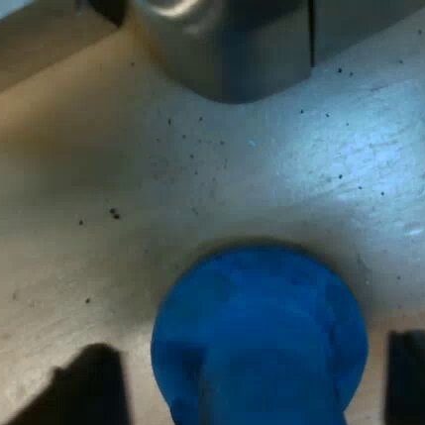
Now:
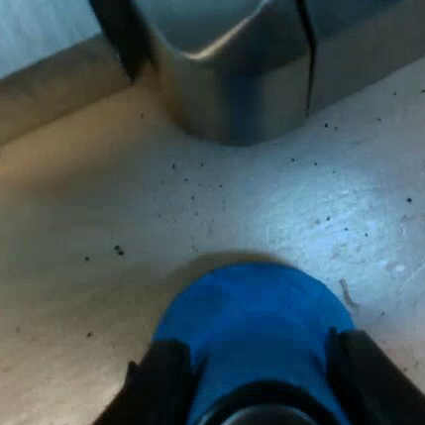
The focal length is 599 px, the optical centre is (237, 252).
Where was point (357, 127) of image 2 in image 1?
[374, 72]
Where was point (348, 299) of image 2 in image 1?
[360, 263]
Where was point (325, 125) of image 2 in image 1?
[338, 70]
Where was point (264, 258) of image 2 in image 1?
[270, 220]
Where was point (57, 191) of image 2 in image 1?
[46, 151]
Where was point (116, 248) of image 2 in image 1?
[111, 211]
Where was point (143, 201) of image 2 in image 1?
[137, 160]
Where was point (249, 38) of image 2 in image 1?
out of view
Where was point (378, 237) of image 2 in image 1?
[396, 195]
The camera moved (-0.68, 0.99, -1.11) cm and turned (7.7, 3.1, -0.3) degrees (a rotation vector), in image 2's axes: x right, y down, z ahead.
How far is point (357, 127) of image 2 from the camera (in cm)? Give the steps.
In image 1: (374, 72)
Lens distortion: small
Corrected for the turn = (374, 72) rotated by (-7.7, -3.1, 0.3) degrees = (337, 159)
Disparity in y = 159 - 127 = 32 px
Pixels from centre = 159 - 252 = -93 px
Depth = (focal length · move down - pixels from centre · move ahead) / disparity = (599 · 0.99 - (-93) · (-1.11)) / 32 = (593.01 - 103.23) / 32 = 489.78 / 32 = 15.3 cm
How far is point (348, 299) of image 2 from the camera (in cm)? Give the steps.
In image 1: (360, 263)
Lens distortion: small
Corrected for the turn = (360, 263) rotated by (-7.7, -3.1, 0.3) degrees = (327, 344)
Disparity in y = 344 - 299 = 45 px
Pixels from centre = 344 - 252 = 92 px
Depth = (focal length · move down - pixels from centre · move ahead) / disparity = (599 · 0.99 - 92 · (-1.11)) / 45 = (593.01 - (-102.12)) / 45 = 695.13 / 45 = 15.4 cm
